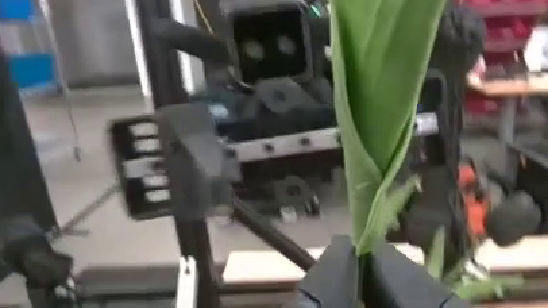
The distance between the lens and the spot at pixel 100,18 is 4.50 metres.
Between the spot at pixel 269,131 and the spot at pixel 114,79, the object deeper in the scene is the spot at pixel 114,79.
The distance between the lens and the spot at pixel 535,154 is 2.11 metres.
The spot at pixel 87,68 lies at roughly 4.60 metres from the camera.
From the lens, the spot at pixel 14,37 is about 3.66 metres away.
The segment joining the spot at pixel 269,131 and the spot at pixel 73,233 has a length of 3.19 metres.
distance from the spot at pixel 100,18 to the spot at pixel 114,79 is roughly 0.59 metres
From the spot at pixel 535,154 to the spot at pixel 87,68 it is 4.13 metres.
